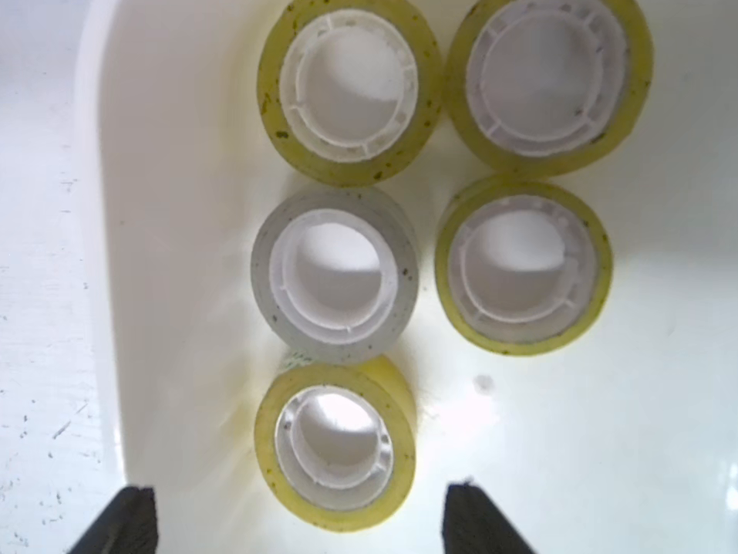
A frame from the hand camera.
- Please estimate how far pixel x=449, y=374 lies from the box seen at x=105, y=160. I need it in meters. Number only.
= 0.114
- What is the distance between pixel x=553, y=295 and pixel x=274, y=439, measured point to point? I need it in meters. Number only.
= 0.086
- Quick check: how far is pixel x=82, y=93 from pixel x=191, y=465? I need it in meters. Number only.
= 0.092
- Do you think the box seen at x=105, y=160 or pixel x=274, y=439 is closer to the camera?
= box seen at x=105, y=160
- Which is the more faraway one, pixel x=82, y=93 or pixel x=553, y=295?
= pixel x=553, y=295
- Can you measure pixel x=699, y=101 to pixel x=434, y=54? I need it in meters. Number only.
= 0.067
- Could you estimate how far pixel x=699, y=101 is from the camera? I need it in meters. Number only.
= 0.139
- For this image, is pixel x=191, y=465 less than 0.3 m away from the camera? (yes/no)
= yes
